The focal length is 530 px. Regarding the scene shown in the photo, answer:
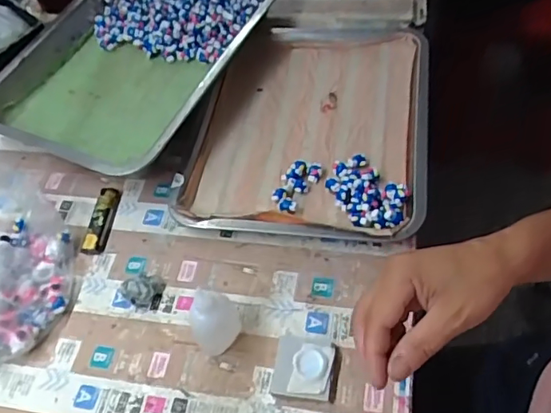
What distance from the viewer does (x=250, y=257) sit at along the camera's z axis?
527 millimetres

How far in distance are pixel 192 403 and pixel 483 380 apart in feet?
0.971

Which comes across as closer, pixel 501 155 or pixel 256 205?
pixel 256 205

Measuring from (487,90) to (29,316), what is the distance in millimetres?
987

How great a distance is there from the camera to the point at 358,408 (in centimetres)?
43.4

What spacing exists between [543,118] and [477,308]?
1061mm

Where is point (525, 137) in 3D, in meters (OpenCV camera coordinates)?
(0.588, -0.163, 1.252)

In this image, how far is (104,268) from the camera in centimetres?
53.7

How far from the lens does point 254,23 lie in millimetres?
620

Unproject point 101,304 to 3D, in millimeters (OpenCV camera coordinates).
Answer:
(-168, 95, 514)

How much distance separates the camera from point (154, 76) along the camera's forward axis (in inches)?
25.22

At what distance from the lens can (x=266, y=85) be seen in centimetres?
62.9

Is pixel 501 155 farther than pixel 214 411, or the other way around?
pixel 501 155

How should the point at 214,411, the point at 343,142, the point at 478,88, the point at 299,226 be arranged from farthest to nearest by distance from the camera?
the point at 478,88
the point at 343,142
the point at 299,226
the point at 214,411

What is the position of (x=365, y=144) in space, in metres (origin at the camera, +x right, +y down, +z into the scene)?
(0.099, -0.068, 0.584)

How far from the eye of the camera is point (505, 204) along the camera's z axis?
131.9 centimetres

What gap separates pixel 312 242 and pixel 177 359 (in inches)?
6.53

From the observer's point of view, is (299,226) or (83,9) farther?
(83,9)

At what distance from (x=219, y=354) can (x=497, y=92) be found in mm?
930

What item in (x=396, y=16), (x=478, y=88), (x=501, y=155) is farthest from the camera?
(x=501, y=155)

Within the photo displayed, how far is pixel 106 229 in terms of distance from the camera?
552 millimetres

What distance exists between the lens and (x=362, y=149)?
57.3 centimetres

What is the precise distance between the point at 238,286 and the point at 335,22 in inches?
14.00
